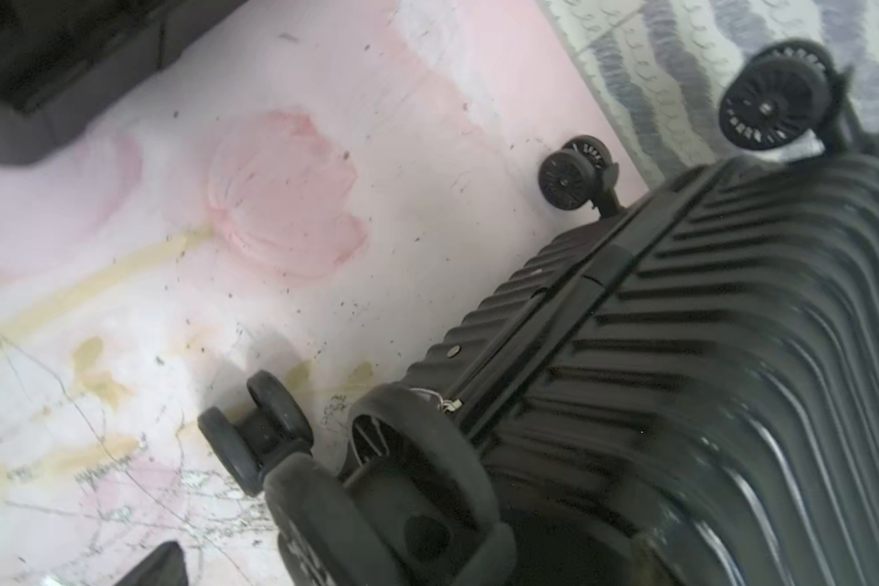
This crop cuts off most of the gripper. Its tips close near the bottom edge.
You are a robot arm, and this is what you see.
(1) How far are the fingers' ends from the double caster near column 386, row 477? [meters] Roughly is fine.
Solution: Around 0.02 meters, I'd say.
